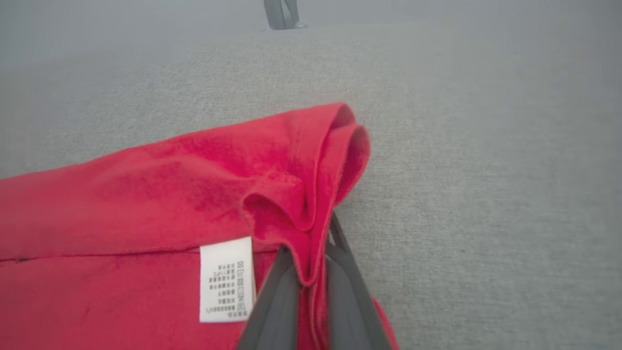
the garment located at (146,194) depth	0.136 m
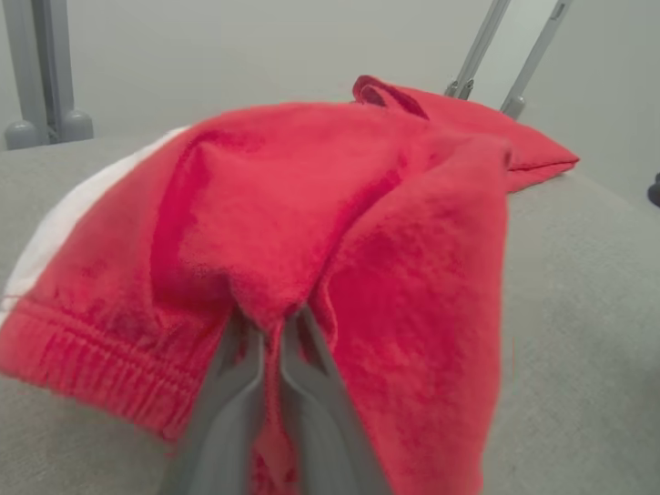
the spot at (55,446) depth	0.147 m
